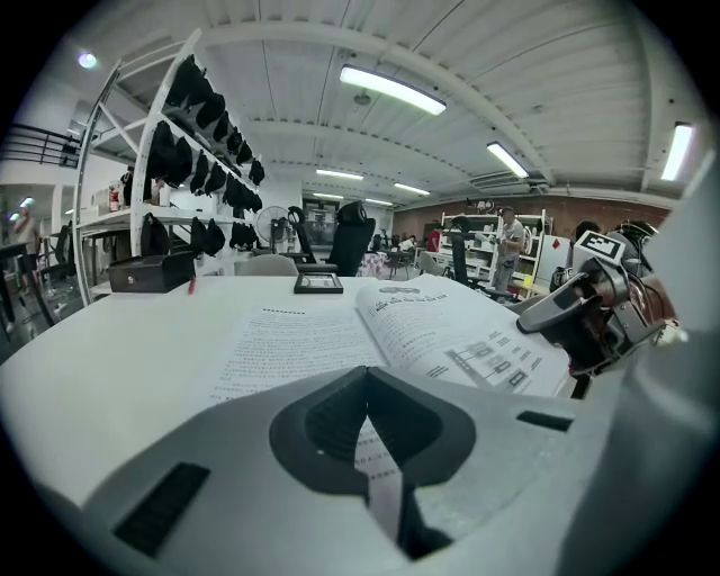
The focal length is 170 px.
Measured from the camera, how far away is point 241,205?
4.589 feet

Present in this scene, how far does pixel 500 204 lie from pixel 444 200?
1.73 meters

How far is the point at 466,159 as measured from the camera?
107.82 inches

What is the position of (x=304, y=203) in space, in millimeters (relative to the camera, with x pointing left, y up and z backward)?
(1673, 2333, -4480)

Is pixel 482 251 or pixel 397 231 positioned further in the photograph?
pixel 397 231

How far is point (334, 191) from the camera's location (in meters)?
4.73

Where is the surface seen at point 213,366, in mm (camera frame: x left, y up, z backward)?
(151, -83, -129)

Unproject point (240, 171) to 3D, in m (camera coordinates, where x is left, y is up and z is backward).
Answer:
(1.444, 1.330, -1.529)

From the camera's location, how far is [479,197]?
4.00 meters

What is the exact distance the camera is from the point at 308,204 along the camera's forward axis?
14.730ft

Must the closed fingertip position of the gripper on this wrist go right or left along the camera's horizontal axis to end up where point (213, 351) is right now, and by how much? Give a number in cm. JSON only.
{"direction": "left", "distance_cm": 17.8}

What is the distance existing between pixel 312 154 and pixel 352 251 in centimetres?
384.5

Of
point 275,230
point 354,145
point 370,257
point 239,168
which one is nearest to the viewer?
point 239,168

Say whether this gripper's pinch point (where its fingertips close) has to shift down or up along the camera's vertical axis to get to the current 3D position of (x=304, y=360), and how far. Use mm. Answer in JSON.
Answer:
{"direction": "down", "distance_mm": 26}

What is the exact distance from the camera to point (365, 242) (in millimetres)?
1036

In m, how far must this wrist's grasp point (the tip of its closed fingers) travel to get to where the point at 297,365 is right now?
0.09

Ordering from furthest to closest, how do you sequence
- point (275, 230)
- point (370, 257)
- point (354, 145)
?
point (275, 230)
point (354, 145)
point (370, 257)

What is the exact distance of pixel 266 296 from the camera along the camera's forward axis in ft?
1.08

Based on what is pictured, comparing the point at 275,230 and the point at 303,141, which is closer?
the point at 303,141

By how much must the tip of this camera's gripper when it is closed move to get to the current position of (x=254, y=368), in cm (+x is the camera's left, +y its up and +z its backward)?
(11.2, -2.9, -2.9)

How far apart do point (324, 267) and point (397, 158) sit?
151.94 inches

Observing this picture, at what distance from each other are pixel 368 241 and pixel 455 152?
10.978ft

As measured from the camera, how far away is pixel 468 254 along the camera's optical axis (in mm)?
3977

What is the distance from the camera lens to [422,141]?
2505 millimetres

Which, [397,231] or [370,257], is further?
[397,231]

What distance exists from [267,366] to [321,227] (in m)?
4.93

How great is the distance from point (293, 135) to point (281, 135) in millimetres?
225
